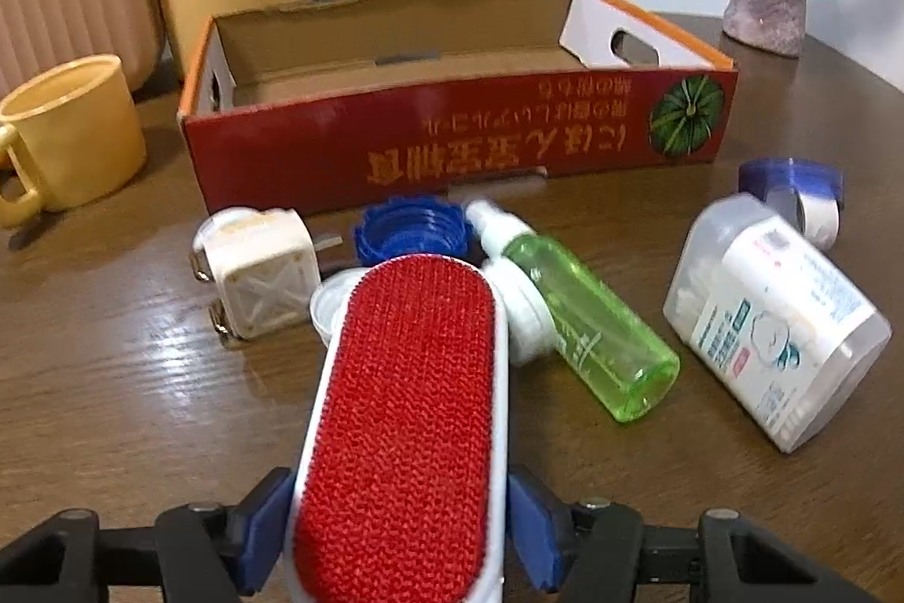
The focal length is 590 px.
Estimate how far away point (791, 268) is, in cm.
17.3
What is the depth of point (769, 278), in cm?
17.6
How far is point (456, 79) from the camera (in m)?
0.27
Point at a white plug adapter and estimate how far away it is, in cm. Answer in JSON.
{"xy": [255, 274], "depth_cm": 23.1}
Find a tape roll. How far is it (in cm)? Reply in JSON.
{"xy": [797, 196], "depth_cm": 24.9}
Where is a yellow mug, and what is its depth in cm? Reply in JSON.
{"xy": [67, 141], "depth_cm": 31.3}
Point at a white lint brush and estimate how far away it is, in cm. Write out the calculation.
Position in the image: (404, 439)
Edge pixels: (305, 443), (507, 452)
Size in the image = sqrt((507 - 305)^2 + (452 - 443)^2) = 202 px
Physical size: about 5.1 cm
Distance from the camera = focal length * physical size / size in the image = 590 * 5.1 / 202 = 14.9 cm
